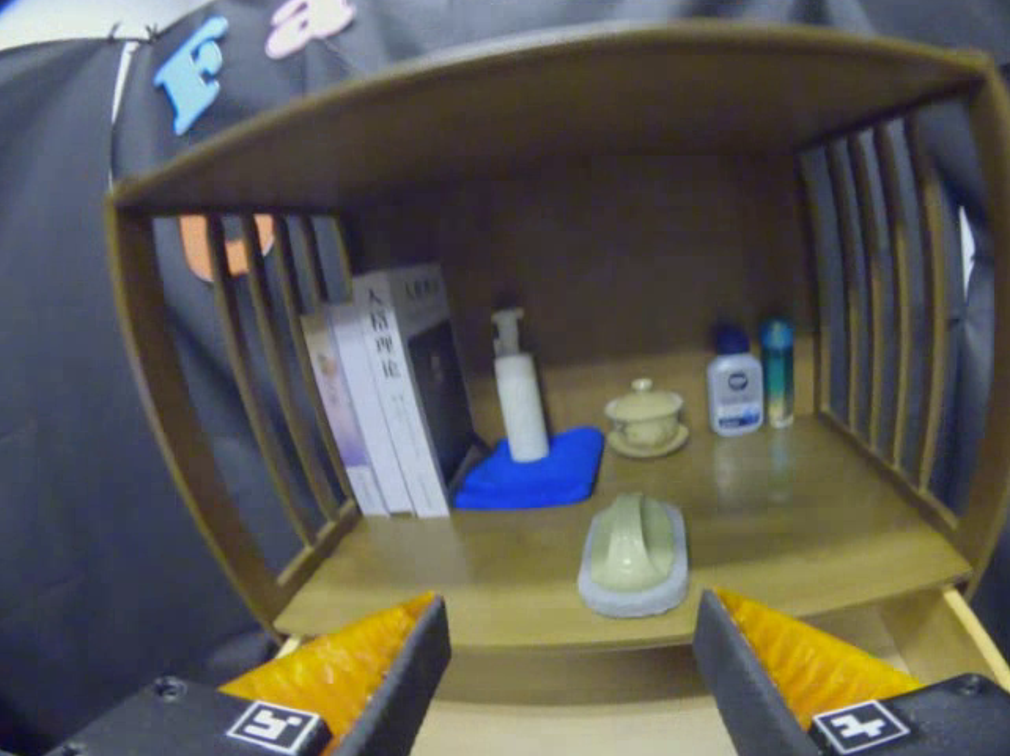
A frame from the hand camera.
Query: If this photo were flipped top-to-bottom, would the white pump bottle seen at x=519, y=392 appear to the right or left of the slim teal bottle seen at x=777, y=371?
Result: Left.
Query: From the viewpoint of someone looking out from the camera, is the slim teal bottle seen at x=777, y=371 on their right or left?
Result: Right.
